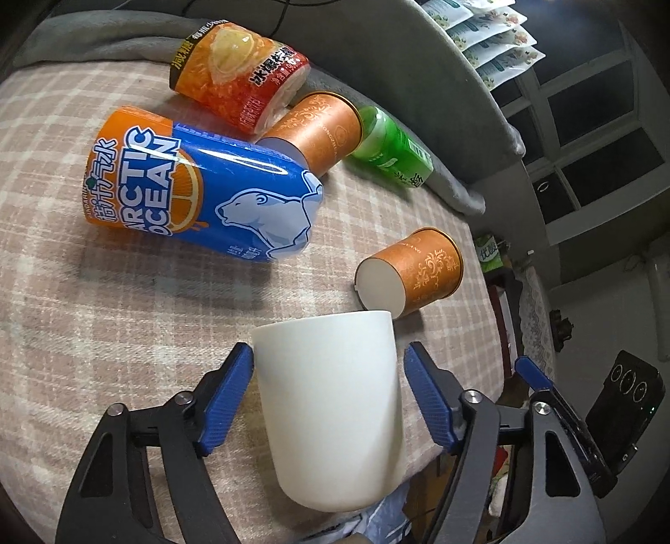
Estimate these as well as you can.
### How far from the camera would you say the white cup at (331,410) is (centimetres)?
Depth: 8.9 centimetres.

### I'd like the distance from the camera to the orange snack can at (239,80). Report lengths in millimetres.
Looks like 129 millimetres.

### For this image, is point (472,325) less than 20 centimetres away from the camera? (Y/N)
N

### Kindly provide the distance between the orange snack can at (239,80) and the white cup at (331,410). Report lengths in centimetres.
roughly 20.0 centimetres

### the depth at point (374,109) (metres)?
Close to 0.234 metres.

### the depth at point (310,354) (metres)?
0.094 metres.

